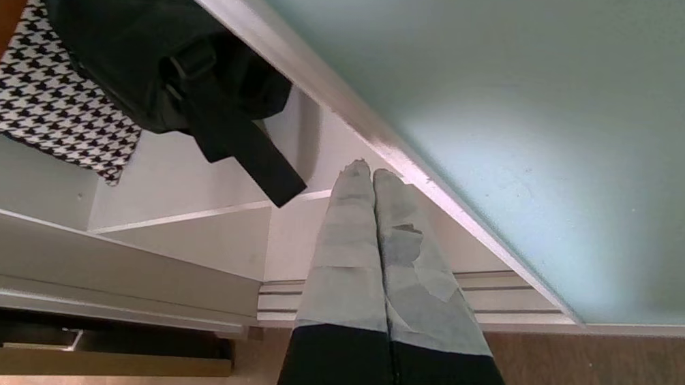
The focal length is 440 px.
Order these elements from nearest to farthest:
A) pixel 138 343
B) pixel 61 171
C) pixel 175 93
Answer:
pixel 175 93
pixel 61 171
pixel 138 343

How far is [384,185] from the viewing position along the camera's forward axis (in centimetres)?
11.7

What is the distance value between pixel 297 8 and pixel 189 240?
0.870 metres

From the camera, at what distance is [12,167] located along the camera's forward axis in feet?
2.116

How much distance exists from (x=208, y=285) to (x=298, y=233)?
0.245 metres

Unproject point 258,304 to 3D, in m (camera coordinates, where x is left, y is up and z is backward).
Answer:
(0.206, -0.275, -1.060)

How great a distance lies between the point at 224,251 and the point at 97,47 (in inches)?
21.77

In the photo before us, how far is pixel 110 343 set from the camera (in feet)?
2.984

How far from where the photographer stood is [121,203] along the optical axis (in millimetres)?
687

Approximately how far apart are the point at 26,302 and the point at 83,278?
9.2 centimetres

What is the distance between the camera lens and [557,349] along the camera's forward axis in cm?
77.0

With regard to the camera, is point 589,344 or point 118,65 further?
point 589,344

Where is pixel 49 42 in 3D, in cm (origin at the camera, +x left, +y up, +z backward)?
(40.1, 20.5, -58.7)

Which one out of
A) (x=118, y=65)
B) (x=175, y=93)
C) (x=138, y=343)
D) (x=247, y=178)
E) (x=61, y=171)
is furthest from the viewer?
(x=138, y=343)

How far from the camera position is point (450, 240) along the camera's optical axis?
34.13 inches

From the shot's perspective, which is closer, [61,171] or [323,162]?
[323,162]

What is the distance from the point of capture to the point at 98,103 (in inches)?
25.21

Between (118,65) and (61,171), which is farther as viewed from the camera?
(61,171)

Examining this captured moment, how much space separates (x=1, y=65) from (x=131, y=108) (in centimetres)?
24.5

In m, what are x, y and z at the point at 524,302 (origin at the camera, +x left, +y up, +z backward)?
(-0.314, -0.190, -0.765)

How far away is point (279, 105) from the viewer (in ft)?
1.720

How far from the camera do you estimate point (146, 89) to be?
43.8 cm

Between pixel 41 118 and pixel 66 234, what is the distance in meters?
0.210
